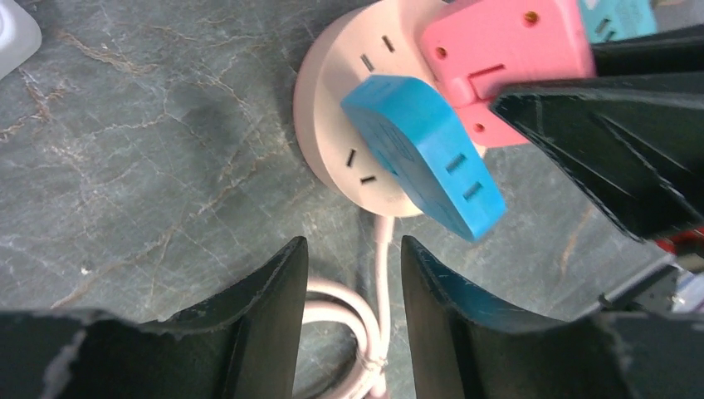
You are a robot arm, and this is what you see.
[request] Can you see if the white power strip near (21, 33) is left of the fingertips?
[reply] yes
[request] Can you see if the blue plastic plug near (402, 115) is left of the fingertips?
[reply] no
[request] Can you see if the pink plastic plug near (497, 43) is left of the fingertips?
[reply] no
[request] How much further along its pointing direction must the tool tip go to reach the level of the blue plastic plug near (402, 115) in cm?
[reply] ~0.6 centimeters
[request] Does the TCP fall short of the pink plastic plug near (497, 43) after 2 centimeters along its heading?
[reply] yes
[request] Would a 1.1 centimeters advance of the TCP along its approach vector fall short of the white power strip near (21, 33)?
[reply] yes
